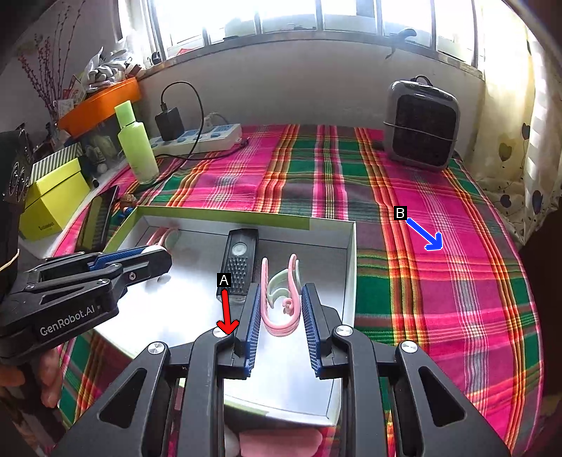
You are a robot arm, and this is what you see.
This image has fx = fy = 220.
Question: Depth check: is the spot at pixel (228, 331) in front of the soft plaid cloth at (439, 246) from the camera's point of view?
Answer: Yes

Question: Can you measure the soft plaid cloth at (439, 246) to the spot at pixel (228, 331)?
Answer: It comes to 0.215 metres.

